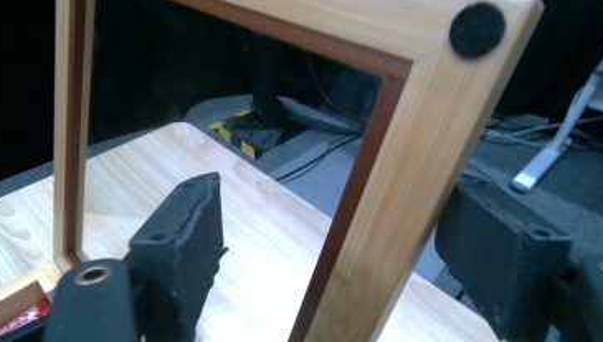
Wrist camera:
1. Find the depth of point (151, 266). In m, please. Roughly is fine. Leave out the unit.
0.07
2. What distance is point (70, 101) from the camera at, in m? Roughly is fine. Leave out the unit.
0.20
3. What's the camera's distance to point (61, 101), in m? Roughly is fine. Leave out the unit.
0.20
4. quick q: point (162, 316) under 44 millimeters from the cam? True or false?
False
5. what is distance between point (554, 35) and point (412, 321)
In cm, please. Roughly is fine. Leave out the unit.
176
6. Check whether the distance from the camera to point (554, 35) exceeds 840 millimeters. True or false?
True
